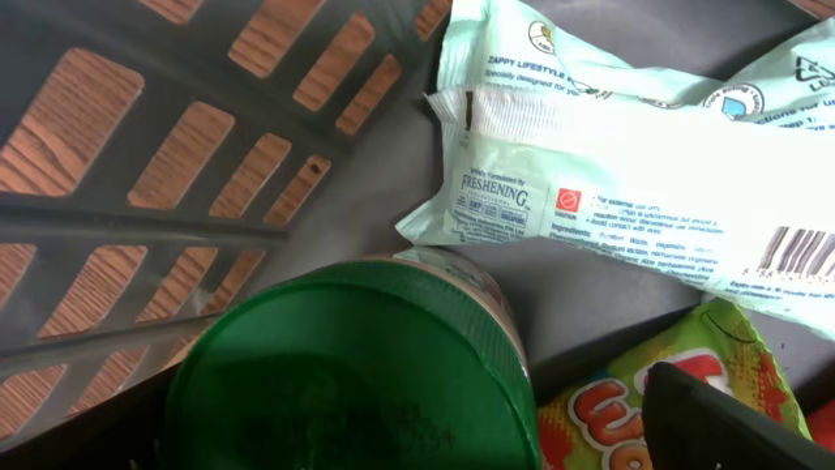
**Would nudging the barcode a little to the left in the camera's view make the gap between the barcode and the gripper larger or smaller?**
smaller

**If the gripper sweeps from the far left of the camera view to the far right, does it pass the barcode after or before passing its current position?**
after

